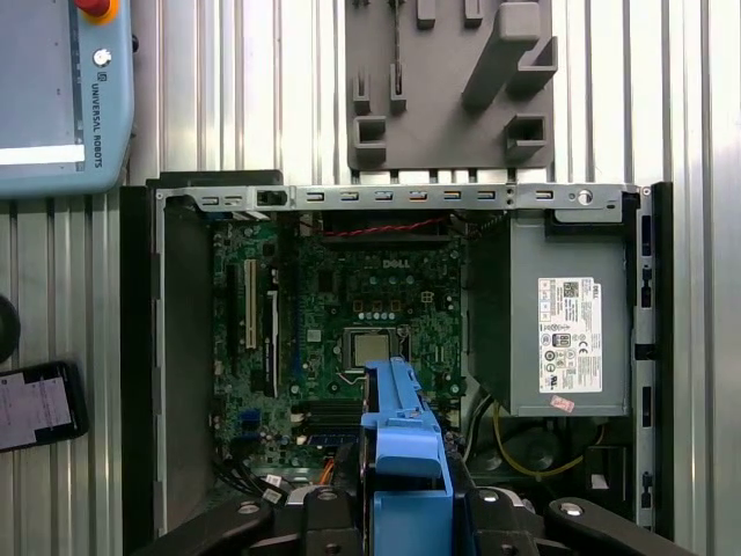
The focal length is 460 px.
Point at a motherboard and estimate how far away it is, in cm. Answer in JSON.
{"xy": [309, 307], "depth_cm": 44.9}
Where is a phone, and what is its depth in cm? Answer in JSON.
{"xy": [42, 396], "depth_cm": 45.7}
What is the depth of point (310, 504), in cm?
10.3
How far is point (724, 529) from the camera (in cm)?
46.1
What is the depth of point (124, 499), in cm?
29.5
